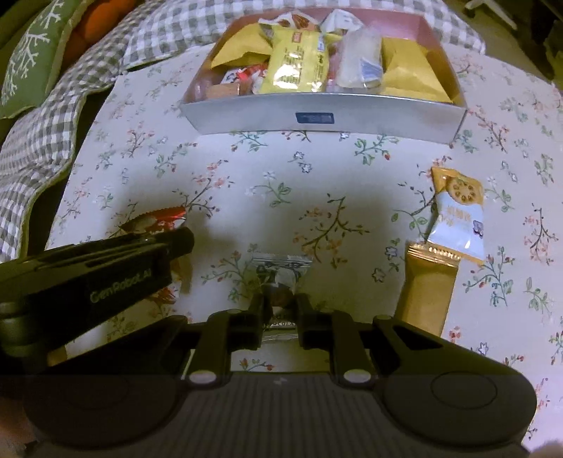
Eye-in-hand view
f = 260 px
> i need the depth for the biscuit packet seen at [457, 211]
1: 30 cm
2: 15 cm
2
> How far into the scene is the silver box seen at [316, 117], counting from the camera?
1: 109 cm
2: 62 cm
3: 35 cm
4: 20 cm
4
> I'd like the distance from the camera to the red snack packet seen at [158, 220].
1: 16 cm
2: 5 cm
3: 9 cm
1
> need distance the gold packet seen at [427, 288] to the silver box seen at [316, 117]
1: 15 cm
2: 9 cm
1
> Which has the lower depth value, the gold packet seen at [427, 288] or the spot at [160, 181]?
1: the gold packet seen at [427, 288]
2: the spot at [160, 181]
1
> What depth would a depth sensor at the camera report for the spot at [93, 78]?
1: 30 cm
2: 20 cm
1
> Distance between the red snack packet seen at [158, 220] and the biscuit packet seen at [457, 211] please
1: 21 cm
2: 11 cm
1
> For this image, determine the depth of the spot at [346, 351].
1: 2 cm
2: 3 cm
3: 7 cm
3
